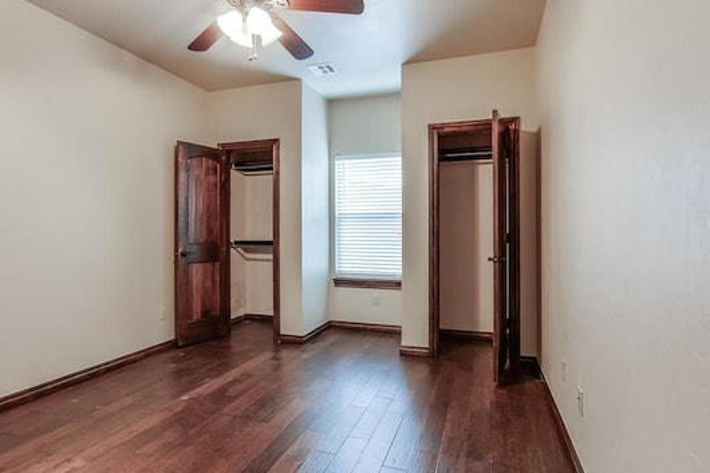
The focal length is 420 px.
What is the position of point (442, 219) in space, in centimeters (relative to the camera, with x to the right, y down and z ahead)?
(94, -19, 450)

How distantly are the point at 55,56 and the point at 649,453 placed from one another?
3.97 metres

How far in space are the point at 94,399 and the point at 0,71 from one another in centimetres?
224

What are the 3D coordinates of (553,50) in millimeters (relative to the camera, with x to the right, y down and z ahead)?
(1240, -1162, 2607)

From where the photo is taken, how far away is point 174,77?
413cm

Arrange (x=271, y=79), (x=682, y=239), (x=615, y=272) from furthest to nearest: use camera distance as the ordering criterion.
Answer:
1. (x=271, y=79)
2. (x=615, y=272)
3. (x=682, y=239)

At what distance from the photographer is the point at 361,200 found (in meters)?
4.85

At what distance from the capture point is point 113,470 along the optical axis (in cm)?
199

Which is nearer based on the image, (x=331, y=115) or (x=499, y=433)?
(x=499, y=433)

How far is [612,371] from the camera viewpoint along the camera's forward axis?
1.49 meters

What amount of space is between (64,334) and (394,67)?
11.5 ft

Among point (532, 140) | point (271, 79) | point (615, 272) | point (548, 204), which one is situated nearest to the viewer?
point (615, 272)

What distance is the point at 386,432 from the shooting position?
2.40 metres

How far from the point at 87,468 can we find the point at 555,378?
2.62m

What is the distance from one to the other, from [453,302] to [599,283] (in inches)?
114

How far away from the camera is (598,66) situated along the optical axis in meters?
1.65

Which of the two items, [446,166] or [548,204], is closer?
[548,204]

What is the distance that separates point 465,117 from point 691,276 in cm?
301

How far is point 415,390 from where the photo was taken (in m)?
3.02

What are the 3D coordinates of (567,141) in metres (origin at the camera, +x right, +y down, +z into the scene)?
(1.14, -0.51, 2.25)

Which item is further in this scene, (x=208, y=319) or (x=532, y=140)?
(x=208, y=319)

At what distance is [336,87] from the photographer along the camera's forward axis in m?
4.46

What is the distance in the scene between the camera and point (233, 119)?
4548mm
